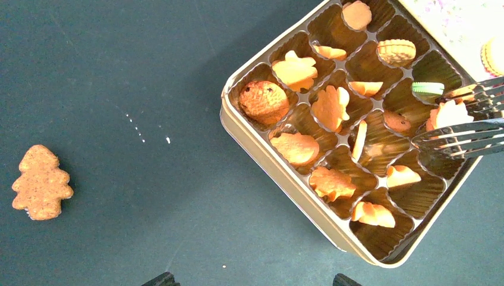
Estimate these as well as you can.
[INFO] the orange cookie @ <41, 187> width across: 1.5 inches
